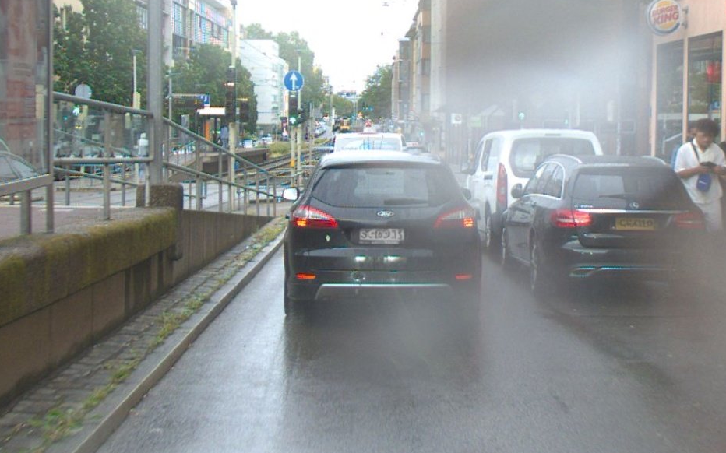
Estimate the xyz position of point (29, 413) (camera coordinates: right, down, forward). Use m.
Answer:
(-1.78, 0.95, 6.84)

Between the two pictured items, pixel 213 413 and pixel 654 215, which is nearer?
pixel 213 413

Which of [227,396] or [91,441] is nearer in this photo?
[91,441]

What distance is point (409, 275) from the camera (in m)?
10.6

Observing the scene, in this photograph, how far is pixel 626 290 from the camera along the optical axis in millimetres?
12630

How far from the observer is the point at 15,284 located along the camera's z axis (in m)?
6.60

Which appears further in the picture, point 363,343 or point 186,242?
point 186,242

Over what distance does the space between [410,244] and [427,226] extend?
0.21 meters

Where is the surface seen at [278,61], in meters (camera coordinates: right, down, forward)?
(-2.49, -4.66, 37.12)

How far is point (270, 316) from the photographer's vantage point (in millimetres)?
11111

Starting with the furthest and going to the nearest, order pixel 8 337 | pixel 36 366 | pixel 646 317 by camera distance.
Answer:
pixel 646 317 > pixel 36 366 > pixel 8 337

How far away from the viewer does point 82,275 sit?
819cm

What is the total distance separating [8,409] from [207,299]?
5.25 meters

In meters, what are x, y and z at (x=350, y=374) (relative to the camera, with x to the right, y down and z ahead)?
(-0.08, 0.97, 8.70)

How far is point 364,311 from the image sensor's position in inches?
416

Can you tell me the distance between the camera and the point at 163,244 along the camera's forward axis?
11.4m

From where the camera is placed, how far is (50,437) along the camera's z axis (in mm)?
6411

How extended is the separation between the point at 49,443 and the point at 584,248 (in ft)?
24.2

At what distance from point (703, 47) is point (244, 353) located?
14.6 metres

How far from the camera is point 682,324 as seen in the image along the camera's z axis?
11403 mm

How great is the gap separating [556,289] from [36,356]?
6.84m

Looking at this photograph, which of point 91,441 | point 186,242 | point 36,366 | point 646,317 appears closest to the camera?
point 91,441

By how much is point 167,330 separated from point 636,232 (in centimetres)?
500
